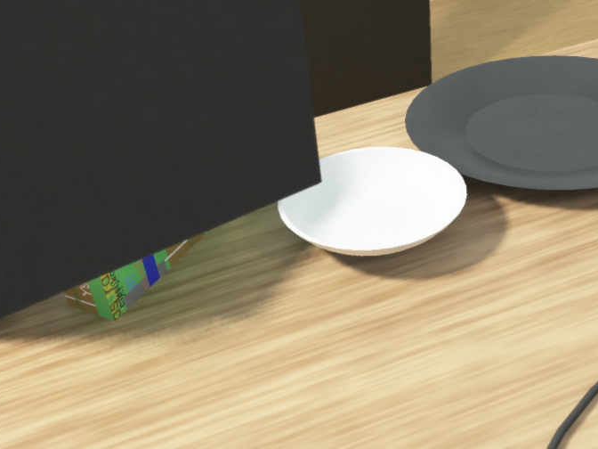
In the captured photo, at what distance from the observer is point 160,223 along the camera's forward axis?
0.241 meters

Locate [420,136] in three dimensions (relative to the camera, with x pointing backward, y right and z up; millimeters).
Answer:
(-558, 88, 63)

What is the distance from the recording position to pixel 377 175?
0.533 m

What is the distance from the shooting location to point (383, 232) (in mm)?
487

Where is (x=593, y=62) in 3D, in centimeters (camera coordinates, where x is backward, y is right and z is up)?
(-62.2, 23.6, 12.9)

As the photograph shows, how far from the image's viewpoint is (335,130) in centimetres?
61.6

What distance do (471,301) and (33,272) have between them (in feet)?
0.888

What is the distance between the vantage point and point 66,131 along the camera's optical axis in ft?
0.695

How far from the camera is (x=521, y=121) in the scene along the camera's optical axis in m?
0.583

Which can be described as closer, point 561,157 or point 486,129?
point 561,157

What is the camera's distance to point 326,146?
59.6cm

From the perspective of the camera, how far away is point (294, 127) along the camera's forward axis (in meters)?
0.252

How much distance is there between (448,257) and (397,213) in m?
0.054

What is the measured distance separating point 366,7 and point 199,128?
221.3cm

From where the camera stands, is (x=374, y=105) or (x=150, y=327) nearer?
(x=150, y=327)

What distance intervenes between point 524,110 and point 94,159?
17.64 inches
